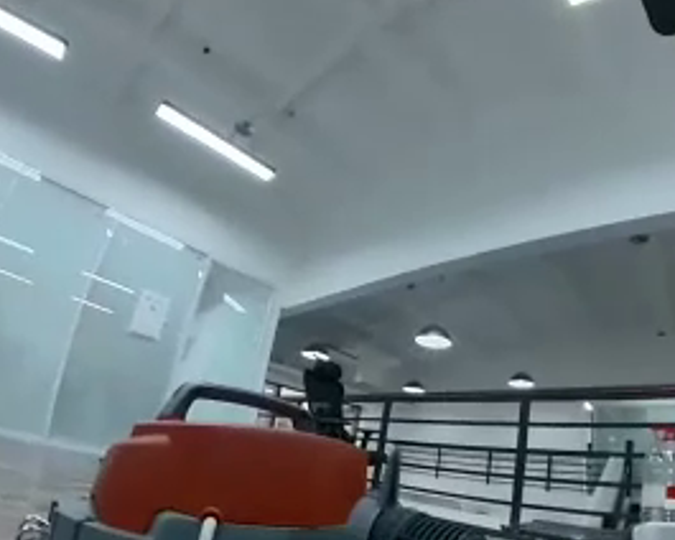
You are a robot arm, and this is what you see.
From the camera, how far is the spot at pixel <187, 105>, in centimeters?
It's 443 centimeters away.
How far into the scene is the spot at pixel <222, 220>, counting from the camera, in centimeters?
Somewhere near 499 centimeters.
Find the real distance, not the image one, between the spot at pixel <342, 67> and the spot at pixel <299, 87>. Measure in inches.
Best guess: 21 inches.
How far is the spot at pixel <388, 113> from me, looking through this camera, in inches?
Its depth is about 161 inches.
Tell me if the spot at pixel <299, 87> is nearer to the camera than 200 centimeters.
Nope.
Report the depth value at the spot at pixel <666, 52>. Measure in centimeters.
It's 230 centimeters away.
